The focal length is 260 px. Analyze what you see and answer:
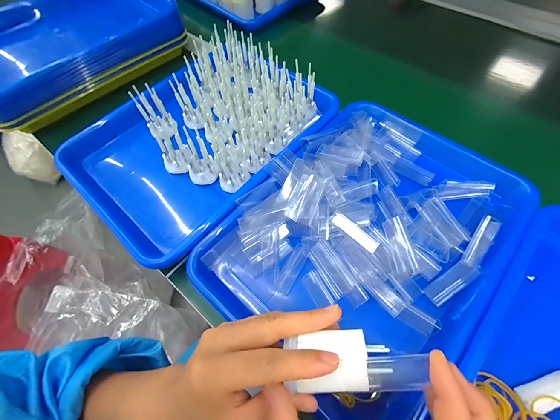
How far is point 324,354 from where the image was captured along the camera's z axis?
6.52 inches

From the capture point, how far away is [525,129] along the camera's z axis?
118.7 cm

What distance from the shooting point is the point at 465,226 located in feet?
0.93

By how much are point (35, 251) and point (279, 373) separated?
27.96 inches

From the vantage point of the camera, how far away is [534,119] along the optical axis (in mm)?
1167

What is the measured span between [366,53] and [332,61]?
0.594 ft

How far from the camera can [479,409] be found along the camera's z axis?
0.14m

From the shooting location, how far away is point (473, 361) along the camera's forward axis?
212 mm

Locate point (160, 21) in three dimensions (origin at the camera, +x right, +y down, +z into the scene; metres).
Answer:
(-0.194, -0.305, 0.425)

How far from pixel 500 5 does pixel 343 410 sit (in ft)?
5.60

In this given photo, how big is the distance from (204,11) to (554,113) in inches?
56.96

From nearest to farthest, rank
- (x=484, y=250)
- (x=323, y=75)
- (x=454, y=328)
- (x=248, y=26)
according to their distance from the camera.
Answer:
(x=454, y=328) → (x=484, y=250) → (x=248, y=26) → (x=323, y=75)

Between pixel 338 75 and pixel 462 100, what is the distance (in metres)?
0.64

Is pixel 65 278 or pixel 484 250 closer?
pixel 484 250

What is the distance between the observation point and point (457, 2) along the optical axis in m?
1.20

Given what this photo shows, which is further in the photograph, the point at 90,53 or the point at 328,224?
the point at 90,53

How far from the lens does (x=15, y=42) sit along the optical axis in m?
0.40

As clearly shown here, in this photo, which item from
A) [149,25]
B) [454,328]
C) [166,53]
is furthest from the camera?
[166,53]

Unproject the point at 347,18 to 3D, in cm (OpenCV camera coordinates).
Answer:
(32.4, -92.6, 126.7)

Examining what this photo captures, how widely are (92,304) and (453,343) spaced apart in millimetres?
752

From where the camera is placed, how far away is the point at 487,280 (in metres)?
0.25

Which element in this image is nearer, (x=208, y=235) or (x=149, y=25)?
(x=208, y=235)

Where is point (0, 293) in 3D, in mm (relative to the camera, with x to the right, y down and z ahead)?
(-589, 177, 553)
